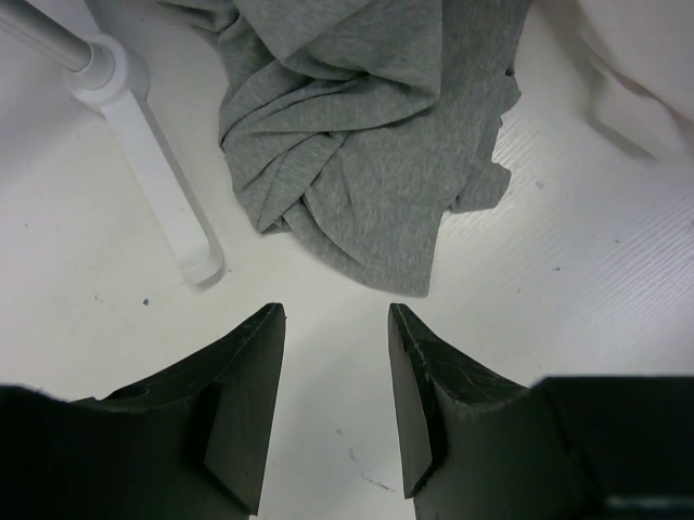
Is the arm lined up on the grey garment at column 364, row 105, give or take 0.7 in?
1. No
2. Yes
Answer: 1. No
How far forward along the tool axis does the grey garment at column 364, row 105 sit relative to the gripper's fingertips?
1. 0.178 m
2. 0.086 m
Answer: 1. 0.178 m
